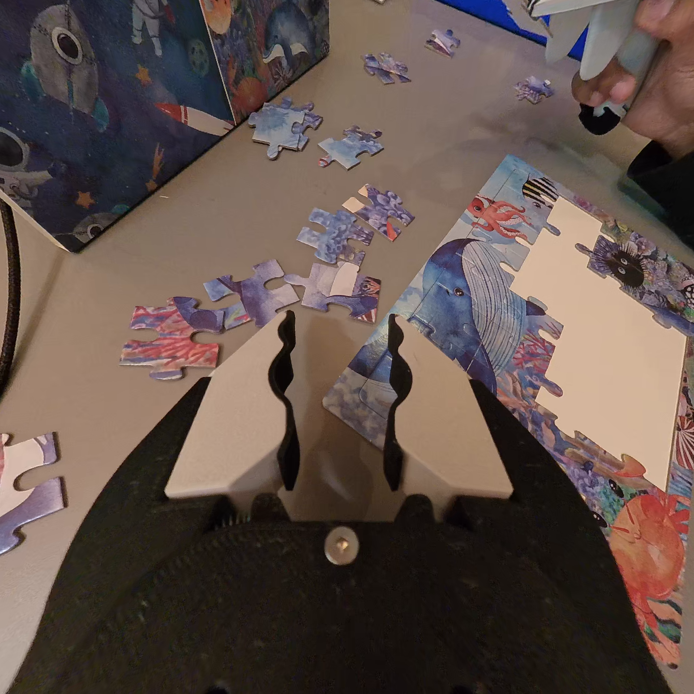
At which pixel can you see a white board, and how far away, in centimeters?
(600, 338), 21.4 centimeters

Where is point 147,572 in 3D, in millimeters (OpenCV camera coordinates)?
(-34, 39, 50)

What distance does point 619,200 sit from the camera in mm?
285

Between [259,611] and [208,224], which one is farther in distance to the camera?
[208,224]

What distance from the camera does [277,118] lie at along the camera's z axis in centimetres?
23.5

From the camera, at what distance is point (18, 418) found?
132mm

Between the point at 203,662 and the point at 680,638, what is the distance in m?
0.242

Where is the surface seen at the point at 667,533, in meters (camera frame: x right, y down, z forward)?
(0.184, 0.107, 0.167)

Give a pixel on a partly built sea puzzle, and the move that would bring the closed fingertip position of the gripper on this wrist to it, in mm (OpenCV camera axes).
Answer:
(484,311), offset (96, -10, 51)

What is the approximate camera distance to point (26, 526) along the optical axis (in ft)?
0.390

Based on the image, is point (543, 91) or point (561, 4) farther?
point (543, 91)

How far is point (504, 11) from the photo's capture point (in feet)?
1.217

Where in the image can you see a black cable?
[13,300]

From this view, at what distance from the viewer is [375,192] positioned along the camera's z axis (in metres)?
0.229

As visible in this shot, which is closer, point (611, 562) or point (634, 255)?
point (611, 562)

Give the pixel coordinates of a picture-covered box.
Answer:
(112, 94)

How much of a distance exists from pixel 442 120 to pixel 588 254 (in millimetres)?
183

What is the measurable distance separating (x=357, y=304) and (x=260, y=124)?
17.1 centimetres

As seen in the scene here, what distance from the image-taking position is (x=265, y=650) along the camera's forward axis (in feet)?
0.130

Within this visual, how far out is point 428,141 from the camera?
0.266 m

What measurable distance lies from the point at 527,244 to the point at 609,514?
193 mm
